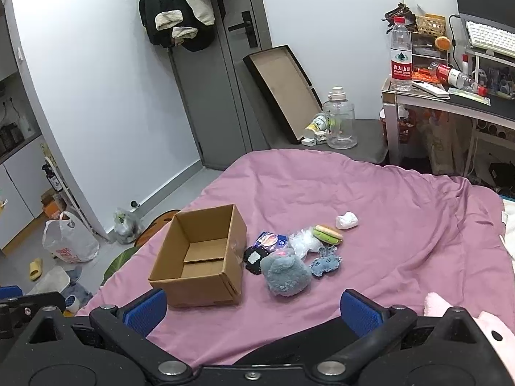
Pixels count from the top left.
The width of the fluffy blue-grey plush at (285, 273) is 7.0 cm.
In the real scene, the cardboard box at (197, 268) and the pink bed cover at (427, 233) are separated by 52.0 cm, point to point.
